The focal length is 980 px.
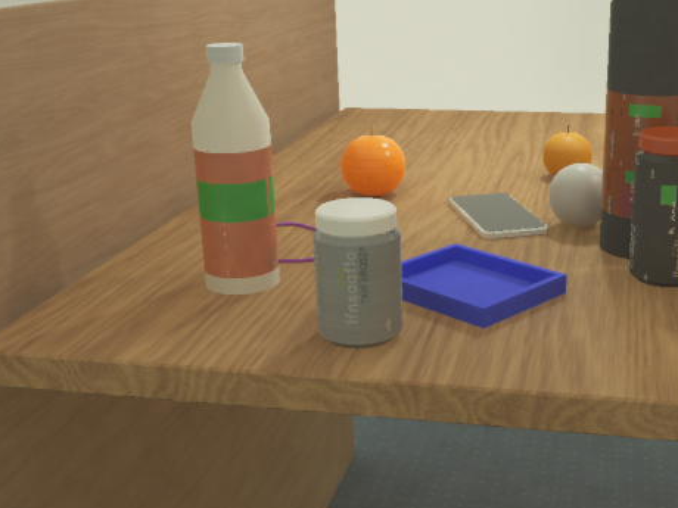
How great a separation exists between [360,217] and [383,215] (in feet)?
0.058

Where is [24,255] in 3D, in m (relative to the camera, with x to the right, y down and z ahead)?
(-0.266, 0.001, 0.858)

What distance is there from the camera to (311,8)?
5.149 feet

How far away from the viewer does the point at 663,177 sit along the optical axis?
794mm

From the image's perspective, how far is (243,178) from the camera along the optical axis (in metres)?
0.828

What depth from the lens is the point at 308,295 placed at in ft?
2.787

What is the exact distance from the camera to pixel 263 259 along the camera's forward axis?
2.810 ft

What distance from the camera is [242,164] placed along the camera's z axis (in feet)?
2.702

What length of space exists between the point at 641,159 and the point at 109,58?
0.519 m

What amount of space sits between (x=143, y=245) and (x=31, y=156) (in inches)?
6.90

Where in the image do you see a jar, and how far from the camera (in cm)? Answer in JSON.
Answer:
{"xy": [357, 273], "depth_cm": 71.1}

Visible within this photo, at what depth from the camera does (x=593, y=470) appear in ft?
6.084

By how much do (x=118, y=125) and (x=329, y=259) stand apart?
1.242ft

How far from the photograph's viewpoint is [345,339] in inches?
28.72

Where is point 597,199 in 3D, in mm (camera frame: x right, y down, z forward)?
(260, -55, 966)

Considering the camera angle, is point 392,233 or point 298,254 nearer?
point 392,233
